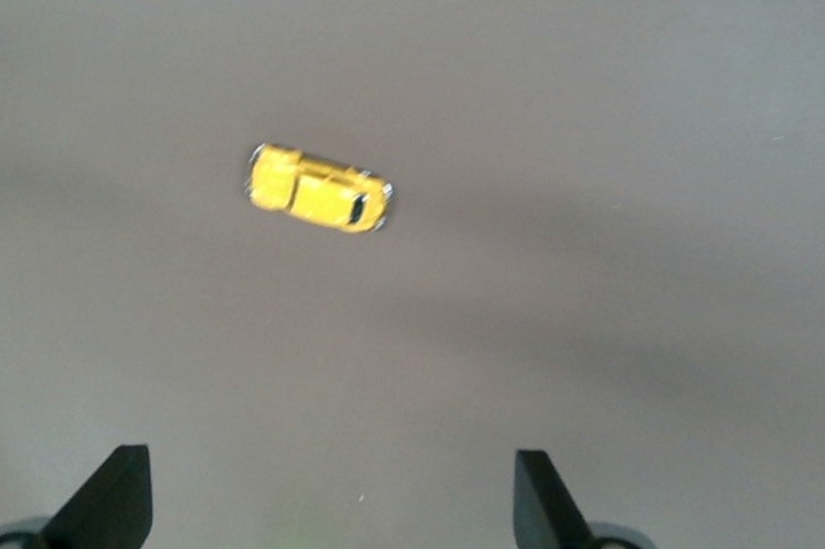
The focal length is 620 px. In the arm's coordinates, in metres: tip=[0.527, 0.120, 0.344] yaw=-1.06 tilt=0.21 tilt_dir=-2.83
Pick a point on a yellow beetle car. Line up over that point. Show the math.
Yellow beetle car: pixel (319, 191)
Spot straight below the gripper: (377, 178)
Offset right in the image ≈ -0.043 m
Offset up in the image ≈ -0.005 m
Image right, in the arm's axes = (cos(yaw), sin(yaw)) = (cos(-1.06), sin(-1.06)) = (0.489, -0.872)
Image up, in the arm's axes = (-sin(yaw), cos(yaw)) = (0.872, 0.489)
Move = offset right × image right + offset up × image up = -0.043 × (0.489, -0.872) + (-0.005) × (0.872, 0.489) = (-0.025, 0.035) m
Goal = tip + move = (0.527, 0.120) + (-0.025, 0.035) = (0.502, 0.155) m
Distance to move = √((-0.025)² + 0.035²) = 0.043 m
Lined up before the move (within 0.02 m)? 0.043 ≥ 0.02, so no
